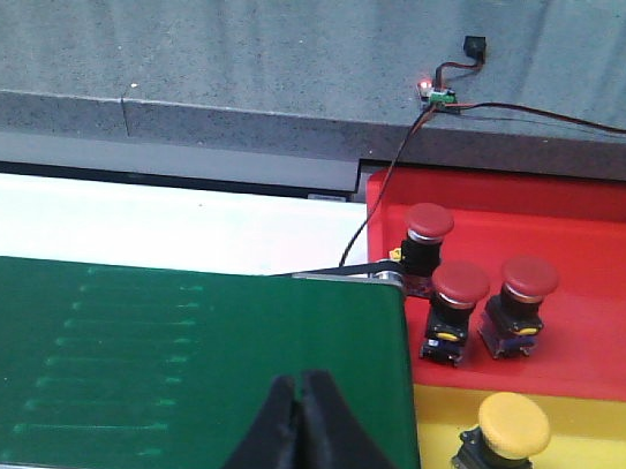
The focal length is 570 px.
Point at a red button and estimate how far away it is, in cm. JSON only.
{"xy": [461, 281], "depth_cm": 38.3}
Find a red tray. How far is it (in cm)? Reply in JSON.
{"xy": [602, 231], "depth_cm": 55.0}
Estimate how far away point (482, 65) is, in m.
0.60
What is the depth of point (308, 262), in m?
0.51
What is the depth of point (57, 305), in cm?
36.3
